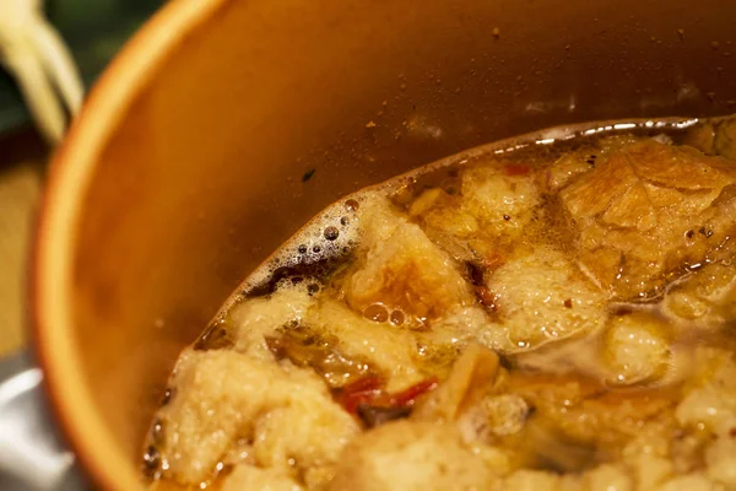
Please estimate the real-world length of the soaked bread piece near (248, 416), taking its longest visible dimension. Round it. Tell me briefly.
4 cm or so.
